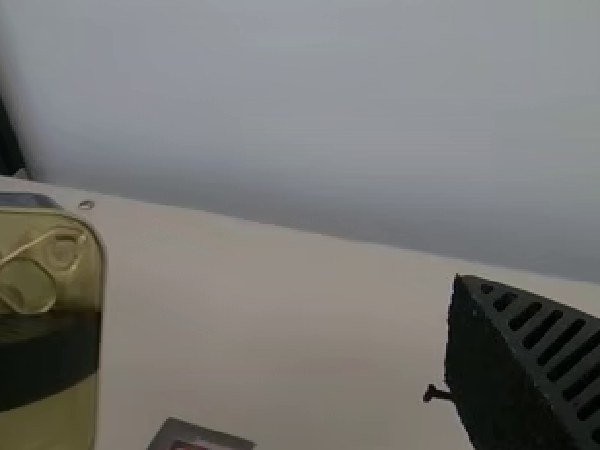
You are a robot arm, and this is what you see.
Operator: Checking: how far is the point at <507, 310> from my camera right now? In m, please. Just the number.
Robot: 0.109
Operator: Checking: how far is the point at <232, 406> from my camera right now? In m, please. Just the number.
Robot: 0.476
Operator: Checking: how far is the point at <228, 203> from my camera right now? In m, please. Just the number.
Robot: 0.695
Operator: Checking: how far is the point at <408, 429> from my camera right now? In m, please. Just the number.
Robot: 0.451
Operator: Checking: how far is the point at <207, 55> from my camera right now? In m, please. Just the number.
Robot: 0.622
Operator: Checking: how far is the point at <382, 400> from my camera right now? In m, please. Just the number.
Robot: 0.470
